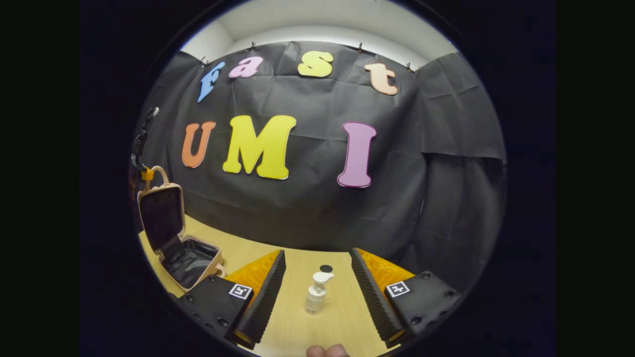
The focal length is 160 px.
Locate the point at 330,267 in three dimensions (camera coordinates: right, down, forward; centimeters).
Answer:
(6.2, 36.2, 63.7)

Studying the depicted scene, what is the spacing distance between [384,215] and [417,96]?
0.869 meters

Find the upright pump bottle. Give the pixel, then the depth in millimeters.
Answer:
(315, 294), 301 millimeters

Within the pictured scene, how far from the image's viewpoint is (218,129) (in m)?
0.677

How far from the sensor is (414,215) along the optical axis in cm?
80.8

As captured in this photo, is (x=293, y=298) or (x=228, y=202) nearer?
(x=293, y=298)

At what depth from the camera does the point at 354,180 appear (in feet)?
2.348

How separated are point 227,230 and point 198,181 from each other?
35.2cm

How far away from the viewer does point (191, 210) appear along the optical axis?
0.760m

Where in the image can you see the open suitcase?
(173, 233)

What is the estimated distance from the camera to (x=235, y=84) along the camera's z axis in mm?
620

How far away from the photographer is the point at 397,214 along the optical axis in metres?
0.775

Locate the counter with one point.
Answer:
(298, 327)

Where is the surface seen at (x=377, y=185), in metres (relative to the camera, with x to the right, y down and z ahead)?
(0.295, -0.047, 0.745)

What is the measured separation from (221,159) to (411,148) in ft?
3.253

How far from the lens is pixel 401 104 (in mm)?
672

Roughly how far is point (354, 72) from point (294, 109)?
43.3 cm

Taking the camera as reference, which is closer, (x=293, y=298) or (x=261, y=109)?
(x=293, y=298)

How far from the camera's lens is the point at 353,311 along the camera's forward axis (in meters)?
0.377
